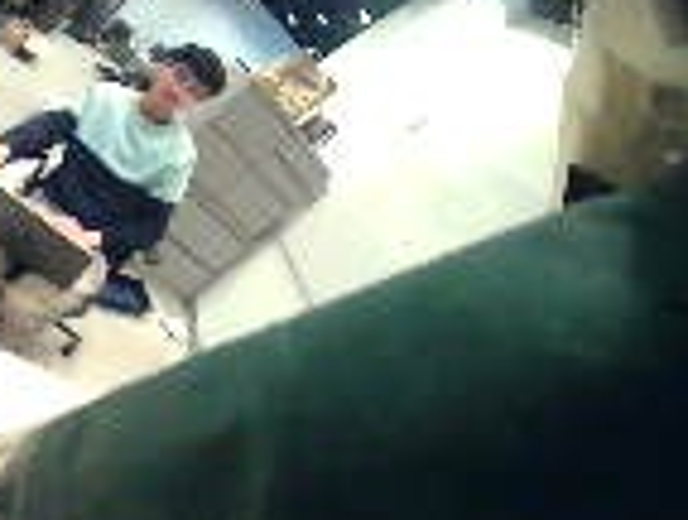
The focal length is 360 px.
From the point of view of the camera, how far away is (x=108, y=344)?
1444mm

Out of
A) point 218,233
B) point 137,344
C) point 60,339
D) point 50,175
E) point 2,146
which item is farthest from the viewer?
point 218,233

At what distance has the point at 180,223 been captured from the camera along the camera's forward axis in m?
2.132

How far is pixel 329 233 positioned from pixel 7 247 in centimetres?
167.1

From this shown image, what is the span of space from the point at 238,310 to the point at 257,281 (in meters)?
0.217

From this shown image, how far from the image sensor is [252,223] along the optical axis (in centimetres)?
234.6

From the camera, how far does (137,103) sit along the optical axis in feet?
3.505

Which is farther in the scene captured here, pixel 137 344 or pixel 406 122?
pixel 406 122

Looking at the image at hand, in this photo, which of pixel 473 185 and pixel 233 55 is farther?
pixel 233 55

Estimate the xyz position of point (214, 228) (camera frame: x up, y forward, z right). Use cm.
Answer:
(22.5, 225.4, -79.3)

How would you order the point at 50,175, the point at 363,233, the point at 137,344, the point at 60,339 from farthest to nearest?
the point at 363,233, the point at 137,344, the point at 60,339, the point at 50,175

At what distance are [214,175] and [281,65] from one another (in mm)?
747

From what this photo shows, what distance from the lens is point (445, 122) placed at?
2.264 meters

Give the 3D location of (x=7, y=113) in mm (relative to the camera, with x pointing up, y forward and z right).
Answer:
(1431, 2035, -2373)

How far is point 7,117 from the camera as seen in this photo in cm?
198.7

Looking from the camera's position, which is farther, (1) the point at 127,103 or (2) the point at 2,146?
(1) the point at 127,103

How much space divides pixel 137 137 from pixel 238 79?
1.121 meters

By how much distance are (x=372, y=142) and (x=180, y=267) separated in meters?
1.508

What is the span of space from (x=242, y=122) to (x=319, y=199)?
2.197 ft

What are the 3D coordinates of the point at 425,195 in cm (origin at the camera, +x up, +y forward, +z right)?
(32.8, 195.8, 41.4)

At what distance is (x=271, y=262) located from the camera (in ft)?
7.389

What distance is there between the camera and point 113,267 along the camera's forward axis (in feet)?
3.722

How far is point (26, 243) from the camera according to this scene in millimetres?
619
